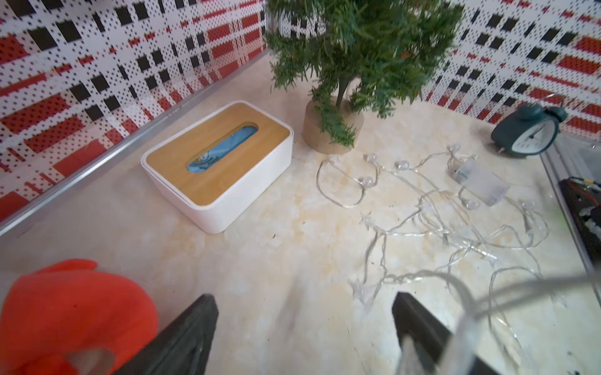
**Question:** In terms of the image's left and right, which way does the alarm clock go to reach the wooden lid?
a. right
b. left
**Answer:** b. left

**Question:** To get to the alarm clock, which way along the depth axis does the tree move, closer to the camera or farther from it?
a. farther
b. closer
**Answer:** a. farther

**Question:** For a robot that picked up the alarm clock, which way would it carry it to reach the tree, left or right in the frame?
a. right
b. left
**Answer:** b. left

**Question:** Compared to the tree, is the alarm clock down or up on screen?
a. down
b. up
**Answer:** a. down

